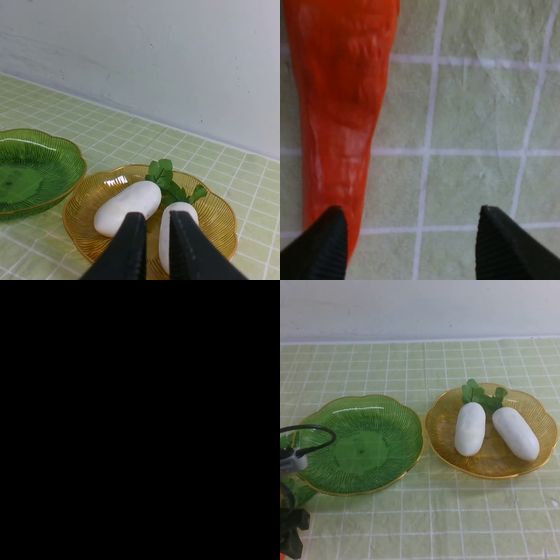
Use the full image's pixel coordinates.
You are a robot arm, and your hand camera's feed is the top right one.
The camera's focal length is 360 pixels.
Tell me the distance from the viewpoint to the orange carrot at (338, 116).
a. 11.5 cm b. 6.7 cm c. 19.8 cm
a. 11.5 cm
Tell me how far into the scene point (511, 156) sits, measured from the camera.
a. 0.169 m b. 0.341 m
a. 0.169 m
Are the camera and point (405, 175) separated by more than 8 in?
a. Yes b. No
b. No
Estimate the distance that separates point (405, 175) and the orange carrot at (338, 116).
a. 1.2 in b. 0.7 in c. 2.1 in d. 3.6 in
c. 2.1 in
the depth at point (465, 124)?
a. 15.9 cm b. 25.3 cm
a. 15.9 cm
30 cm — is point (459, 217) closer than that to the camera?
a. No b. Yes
b. Yes
